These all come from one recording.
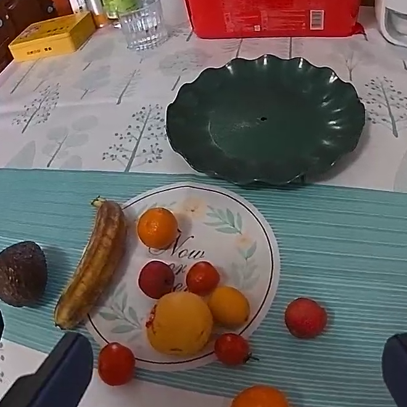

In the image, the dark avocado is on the left.
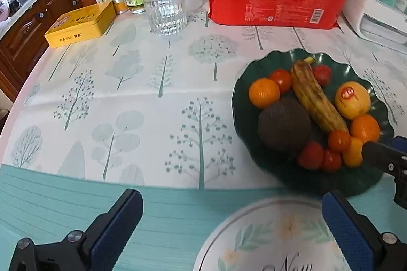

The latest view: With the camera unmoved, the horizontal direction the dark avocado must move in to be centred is left.
